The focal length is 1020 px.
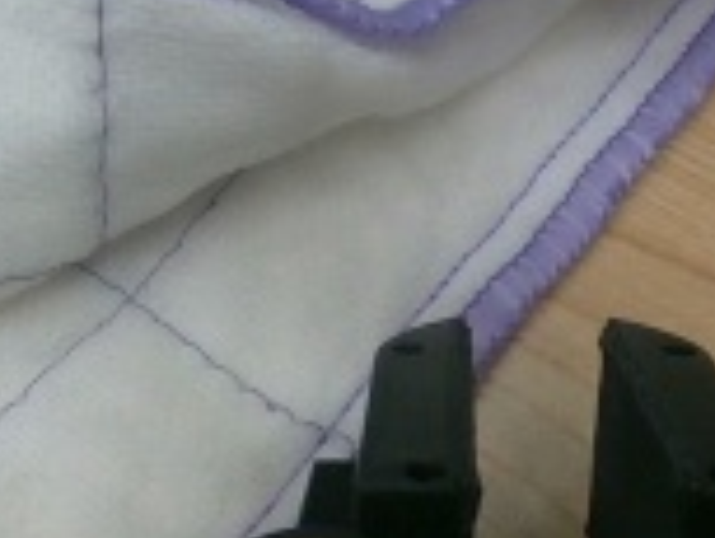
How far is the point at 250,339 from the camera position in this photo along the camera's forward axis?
131 millimetres

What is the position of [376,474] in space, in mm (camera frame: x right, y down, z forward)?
(1, 15, 74)

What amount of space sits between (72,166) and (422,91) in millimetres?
48

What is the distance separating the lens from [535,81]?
0.154 m

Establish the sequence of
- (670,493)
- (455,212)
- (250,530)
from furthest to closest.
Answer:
(455,212)
(250,530)
(670,493)

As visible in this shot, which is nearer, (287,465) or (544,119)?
(287,465)

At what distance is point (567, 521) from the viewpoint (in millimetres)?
116

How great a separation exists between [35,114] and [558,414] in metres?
0.073

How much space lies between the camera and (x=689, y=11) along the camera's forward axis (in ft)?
0.527

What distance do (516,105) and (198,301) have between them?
0.055m

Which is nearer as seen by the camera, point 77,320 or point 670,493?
point 670,493

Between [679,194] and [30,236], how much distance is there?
0.286 ft

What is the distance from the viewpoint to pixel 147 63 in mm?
127

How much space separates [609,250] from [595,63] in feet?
0.111

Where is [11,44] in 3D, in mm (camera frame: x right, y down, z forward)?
(-41, -26, 127)

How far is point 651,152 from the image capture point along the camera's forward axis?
146 mm

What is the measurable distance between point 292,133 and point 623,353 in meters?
0.066

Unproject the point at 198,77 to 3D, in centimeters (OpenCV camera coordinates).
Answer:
(-1.9, -2.3, 12.9)

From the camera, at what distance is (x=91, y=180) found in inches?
5.13

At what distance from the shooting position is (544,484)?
0.119 m

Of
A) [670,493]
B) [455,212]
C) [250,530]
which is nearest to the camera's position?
[670,493]

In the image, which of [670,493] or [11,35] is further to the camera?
[11,35]

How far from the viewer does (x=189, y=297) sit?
13.5 centimetres
